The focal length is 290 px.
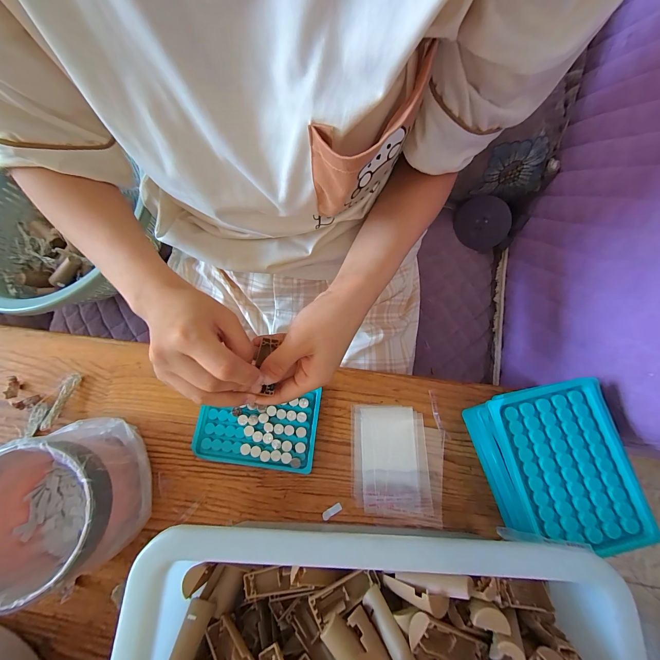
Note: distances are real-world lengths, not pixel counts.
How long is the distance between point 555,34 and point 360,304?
181 mm

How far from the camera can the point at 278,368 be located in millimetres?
232

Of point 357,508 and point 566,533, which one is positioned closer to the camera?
point 566,533

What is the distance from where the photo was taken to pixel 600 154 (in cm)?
35.0

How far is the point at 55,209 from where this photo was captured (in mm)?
262

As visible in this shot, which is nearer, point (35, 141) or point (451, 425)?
point (35, 141)

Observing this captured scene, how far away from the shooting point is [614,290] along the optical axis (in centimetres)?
29.3

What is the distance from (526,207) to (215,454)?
560mm

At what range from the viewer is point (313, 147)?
7.28 inches

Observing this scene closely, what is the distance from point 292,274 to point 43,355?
31.5 cm

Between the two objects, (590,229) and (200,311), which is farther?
(590,229)

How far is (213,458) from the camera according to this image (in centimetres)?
31.6

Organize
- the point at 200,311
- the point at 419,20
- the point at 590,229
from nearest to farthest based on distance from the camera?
1. the point at 419,20
2. the point at 200,311
3. the point at 590,229

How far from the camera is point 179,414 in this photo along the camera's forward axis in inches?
13.02

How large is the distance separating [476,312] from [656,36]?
34.6cm

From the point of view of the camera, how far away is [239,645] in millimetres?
198

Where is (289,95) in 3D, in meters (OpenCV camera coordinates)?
(-0.024, -0.137, 0.169)

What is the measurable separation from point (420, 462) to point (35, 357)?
18.39 inches

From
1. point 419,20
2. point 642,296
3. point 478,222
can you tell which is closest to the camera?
point 419,20

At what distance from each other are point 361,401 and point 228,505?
0.18 meters

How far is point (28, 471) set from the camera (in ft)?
0.92

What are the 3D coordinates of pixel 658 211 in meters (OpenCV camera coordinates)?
(0.310, -0.112, 0.273)

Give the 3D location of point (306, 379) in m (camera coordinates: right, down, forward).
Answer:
(-0.020, 0.040, 0.239)
